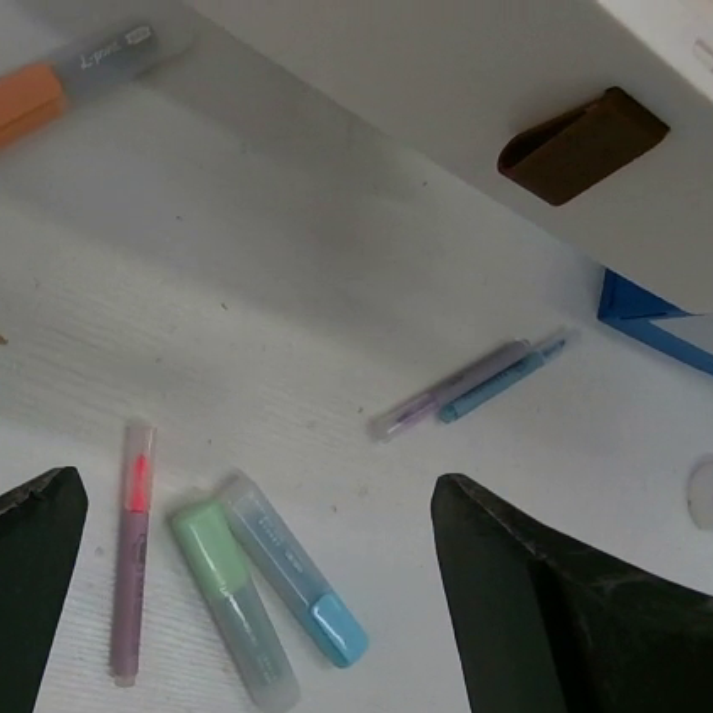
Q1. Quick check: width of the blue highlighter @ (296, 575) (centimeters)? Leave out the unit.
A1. 2

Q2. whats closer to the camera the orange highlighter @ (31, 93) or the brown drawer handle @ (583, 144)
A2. brown drawer handle

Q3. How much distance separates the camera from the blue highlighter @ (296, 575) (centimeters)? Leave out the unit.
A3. 34

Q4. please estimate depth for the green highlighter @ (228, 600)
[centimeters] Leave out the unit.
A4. 32

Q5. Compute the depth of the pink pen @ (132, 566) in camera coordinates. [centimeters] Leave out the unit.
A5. 31

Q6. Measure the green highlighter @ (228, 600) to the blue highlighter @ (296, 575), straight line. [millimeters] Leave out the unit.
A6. 38

